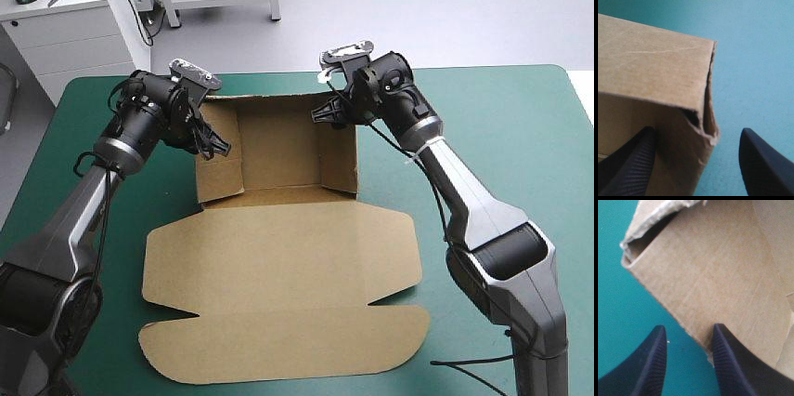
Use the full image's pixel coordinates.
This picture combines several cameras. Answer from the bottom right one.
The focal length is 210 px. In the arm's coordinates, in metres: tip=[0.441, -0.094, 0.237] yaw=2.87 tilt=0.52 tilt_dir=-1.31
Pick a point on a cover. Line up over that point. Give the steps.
Cover: at (714, 275)
Where the gripper would land: (690, 339)
Offset right in the picture ~ 0.013 m
Offset up in the picture ~ 0.039 m
Picture right, in the arm's axes = (cos(yaw), sin(yaw)) = (cos(2.87), sin(2.87)) = (-0.963, 0.268)
Picture up, in the arm's axes = (-sin(yaw), cos(yaw)) = (-0.268, -0.963)
Move = offset right * picture right + offset up * picture up = 0.013 * (-0.963, 0.268) + 0.039 * (-0.268, -0.963) = (-0.023, -0.034) m
New position = tip + move = (0.441, -0.094) + (-0.023, -0.034) = (0.418, -0.128) m
Distance to move = sqrt((-0.023)**2 + (-0.034)**2) = 0.041 m
Lined up to begin with (within 0.02 m)? 0.041 >= 0.02, so no
